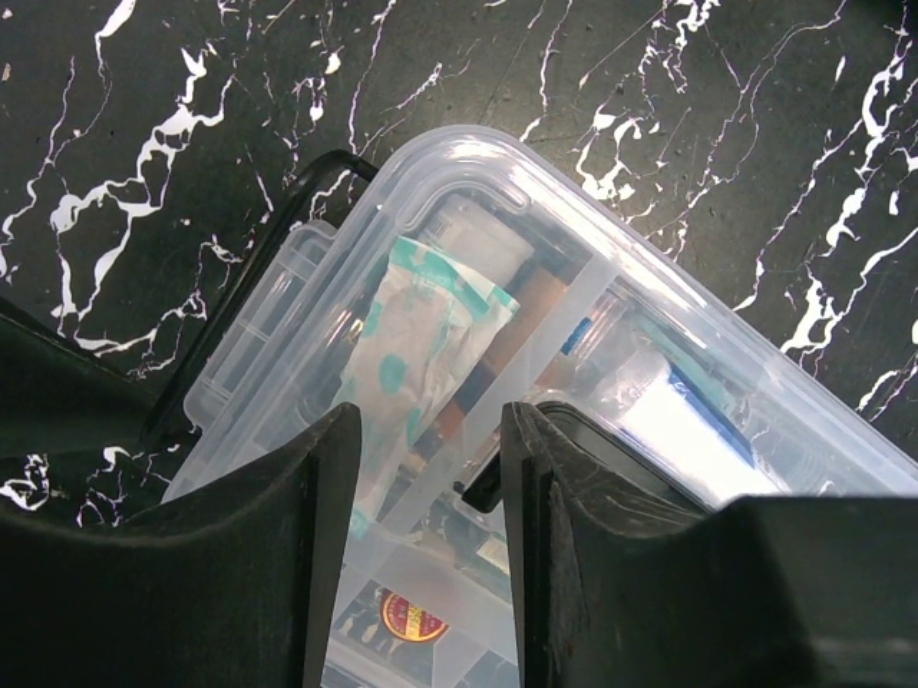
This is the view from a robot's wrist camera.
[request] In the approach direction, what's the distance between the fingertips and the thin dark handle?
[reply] 15.3 centimetres
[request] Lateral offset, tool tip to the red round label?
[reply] 0.9 centimetres to the left
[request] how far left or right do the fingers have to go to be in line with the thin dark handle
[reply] 4.7 centimetres to the left
